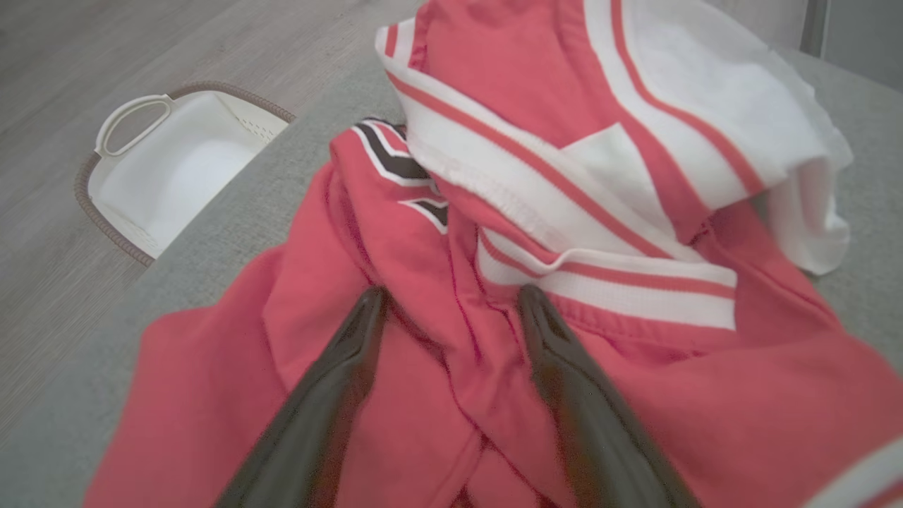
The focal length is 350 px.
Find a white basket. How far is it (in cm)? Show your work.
Pixel: (170, 169)
Opposite edges: (104, 216), (225, 93)
Size in the image = sqrt((225 - 104)**2 + (216 - 93)**2) = 173 px
Actual size ~ 22.0 cm
Distance = focal length * actual size / size in the image = 350 * 22.0 / 173 = 44.5 cm
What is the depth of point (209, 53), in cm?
73.4
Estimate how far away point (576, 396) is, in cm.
7.1
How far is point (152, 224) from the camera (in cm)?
43.2
